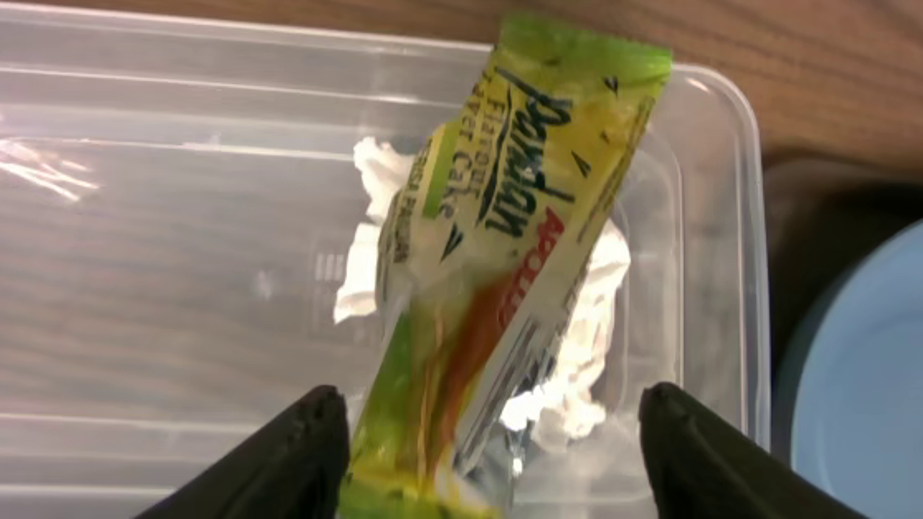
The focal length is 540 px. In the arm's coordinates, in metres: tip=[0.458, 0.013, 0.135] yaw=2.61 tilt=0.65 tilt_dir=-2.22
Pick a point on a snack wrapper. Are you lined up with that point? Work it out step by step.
Snack wrapper: at (502, 204)
Where the gripper would land if it went straight down: (475, 394)
Error right in the image: about 0.006 m
Error up in the image: about 0.043 m
Image right, in the arm's axes = (cos(yaw), sin(yaw)) = (cos(2.61), sin(2.61)) = (-0.862, 0.507)
Image up, in the arm's axes = (-sin(yaw), cos(yaw)) = (-0.507, -0.862)
Move = error right * image right + error up * image up = 0.006 * (-0.862, 0.507) + 0.043 * (-0.507, -0.862) = (-0.027, -0.034) m
Target = tip + move = (0.458, 0.013) + (-0.027, -0.034) = (0.431, -0.021) m
Length of the move = sqrt((-0.027)^2 + (-0.034)^2) = 0.043 m
Lined up (within 0.02 m)? 0.043 >= 0.02, so no
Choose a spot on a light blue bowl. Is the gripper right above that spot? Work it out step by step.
Light blue bowl: at (902, 427)
Where the gripper would land if it went straight down: (475, 394)
Error right in the image: about 0.206 m
Error up in the image: about -0.029 m
Image right, in the arm's axes = (cos(yaw), sin(yaw)) = (cos(2.61), sin(2.61)) = (-0.862, 0.507)
Image up, in the arm's axes = (-sin(yaw), cos(yaw)) = (-0.507, -0.862)
Move = error right * image right + error up * image up = 0.206 * (-0.862, 0.507) + (-0.029) * (-0.507, -0.862) = (-0.163, 0.129) m
Target = tip + move = (0.458, 0.013) + (-0.163, 0.129) = (0.295, 0.142) m
Length of the move = sqrt((-0.163)^2 + 0.129^2) = 0.208 m
Lined up (within 0.02 m)? 0.208 >= 0.02, so no
